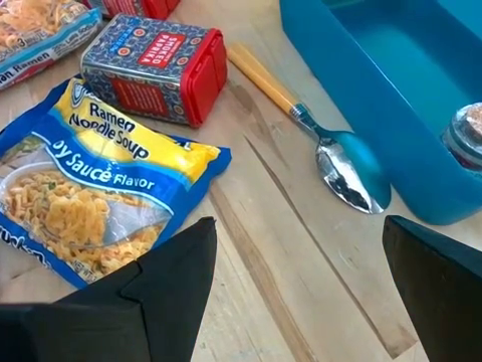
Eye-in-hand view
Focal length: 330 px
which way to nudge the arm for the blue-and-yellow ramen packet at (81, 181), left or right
left

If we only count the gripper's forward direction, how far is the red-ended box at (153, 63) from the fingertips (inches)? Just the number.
5.4

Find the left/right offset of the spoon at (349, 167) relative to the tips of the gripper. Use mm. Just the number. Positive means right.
38

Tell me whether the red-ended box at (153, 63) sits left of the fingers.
Yes

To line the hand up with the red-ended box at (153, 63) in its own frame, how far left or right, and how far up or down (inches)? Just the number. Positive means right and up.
[-3.7, 2.0]

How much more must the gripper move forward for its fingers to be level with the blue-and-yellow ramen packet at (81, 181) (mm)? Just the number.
76

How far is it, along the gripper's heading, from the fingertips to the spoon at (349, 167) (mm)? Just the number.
115

